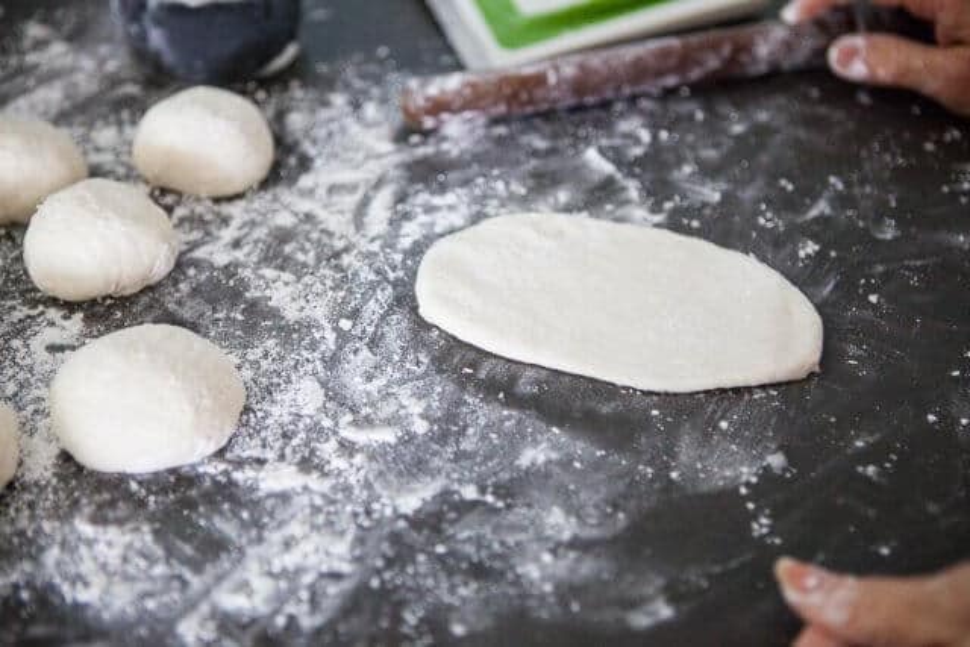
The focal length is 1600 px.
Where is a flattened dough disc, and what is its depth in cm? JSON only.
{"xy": [619, 305], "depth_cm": 73.7}
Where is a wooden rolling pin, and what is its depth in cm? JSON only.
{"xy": [641, 67], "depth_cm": 85.1}
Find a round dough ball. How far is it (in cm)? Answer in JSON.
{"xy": [146, 400], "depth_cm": 66.5}
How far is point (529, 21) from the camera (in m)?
0.870
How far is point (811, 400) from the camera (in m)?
0.711
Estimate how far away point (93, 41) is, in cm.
90.0
